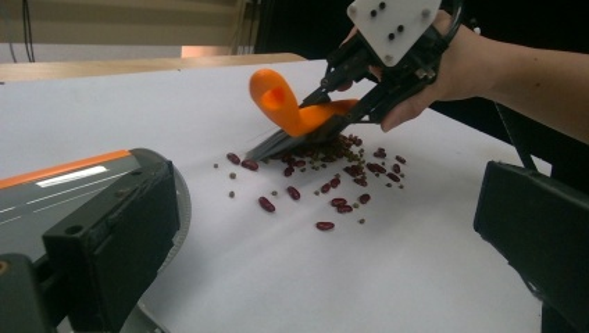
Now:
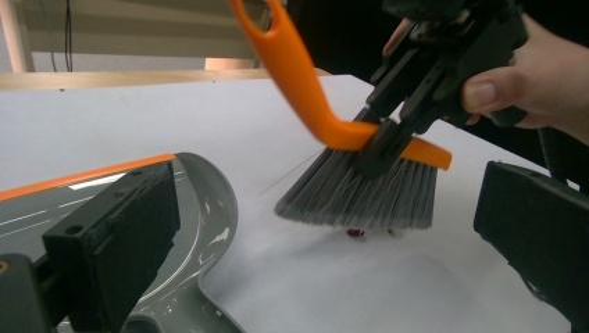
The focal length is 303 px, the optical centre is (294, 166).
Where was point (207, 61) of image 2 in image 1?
[183, 49]
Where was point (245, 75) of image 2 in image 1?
[216, 63]
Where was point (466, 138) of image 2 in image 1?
[441, 121]
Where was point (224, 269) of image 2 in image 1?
[176, 272]
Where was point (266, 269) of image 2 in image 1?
[222, 269]
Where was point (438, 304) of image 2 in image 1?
[404, 294]
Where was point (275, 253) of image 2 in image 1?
[234, 250]
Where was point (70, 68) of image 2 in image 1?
[31, 59]
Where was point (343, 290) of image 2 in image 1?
[306, 286]
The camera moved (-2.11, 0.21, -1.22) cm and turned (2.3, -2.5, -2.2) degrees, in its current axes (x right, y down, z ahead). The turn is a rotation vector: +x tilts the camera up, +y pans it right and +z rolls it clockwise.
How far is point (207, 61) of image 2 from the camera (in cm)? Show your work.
Same point in image 1: (183, 49)
Lens distortion: small
Corrected for the turn = (183, 49) rotated by (-2.3, 2.5, 2.2) degrees = (203, 61)
Parallax in x = 203 − 207 = -4 px, too small to triangulate
Estimated depth ≈ 168.6 cm
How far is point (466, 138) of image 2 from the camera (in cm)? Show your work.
Same point in image 1: (441, 121)
Lens distortion: small
Corrected for the turn = (441, 121) rotated by (-2.3, 2.5, 2.2) degrees = (458, 139)
Parallax in x = 458 − 466 = -8 px, too small to triangulate
Estimated depth ≈ 57.4 cm
